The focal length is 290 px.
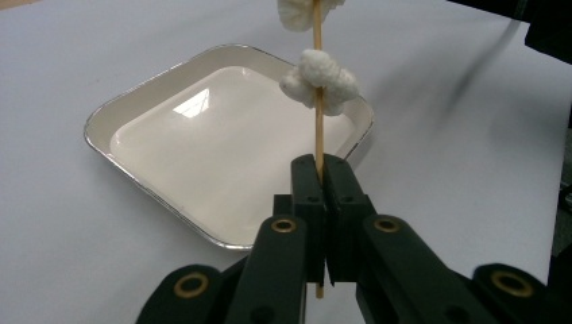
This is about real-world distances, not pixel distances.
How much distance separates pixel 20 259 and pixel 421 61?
34.5 centimetres

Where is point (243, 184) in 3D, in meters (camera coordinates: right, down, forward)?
(-0.026, 0.013, 0.180)

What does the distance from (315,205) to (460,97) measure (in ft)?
0.810

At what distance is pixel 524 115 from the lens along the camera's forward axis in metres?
0.251

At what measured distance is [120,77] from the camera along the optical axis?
24.3 centimetres

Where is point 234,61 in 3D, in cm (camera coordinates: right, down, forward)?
(-4.6, -8.9, 25.8)

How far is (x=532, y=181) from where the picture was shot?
0.662 ft

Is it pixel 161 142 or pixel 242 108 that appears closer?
pixel 161 142

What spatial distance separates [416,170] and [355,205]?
144mm

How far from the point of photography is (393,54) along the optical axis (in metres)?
0.304

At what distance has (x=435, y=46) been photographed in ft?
1.057

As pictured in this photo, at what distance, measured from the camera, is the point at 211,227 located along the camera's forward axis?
0.160m

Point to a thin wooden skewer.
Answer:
[317, 127]

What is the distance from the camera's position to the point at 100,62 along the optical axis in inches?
10.00

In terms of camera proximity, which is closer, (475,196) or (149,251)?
(149,251)

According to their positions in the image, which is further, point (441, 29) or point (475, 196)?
point (441, 29)

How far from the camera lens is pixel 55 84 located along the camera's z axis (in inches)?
9.08

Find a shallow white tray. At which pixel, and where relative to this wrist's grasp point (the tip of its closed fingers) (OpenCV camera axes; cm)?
[135, 178], offset (-9.0, 0.1, 4.2)

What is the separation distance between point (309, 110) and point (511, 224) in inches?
6.00
